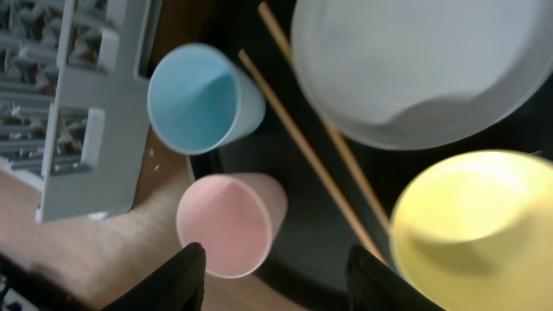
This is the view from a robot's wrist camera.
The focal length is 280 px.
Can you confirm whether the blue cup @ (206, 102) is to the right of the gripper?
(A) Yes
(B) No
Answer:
B
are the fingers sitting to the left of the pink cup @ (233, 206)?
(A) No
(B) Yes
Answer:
A
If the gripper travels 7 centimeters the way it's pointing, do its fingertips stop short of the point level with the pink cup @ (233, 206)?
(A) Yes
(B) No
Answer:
A
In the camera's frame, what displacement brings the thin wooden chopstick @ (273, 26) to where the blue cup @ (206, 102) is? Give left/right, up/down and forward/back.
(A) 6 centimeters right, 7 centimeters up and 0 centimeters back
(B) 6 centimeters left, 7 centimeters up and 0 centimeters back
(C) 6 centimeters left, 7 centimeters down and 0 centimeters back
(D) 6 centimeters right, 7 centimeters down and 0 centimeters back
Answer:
C
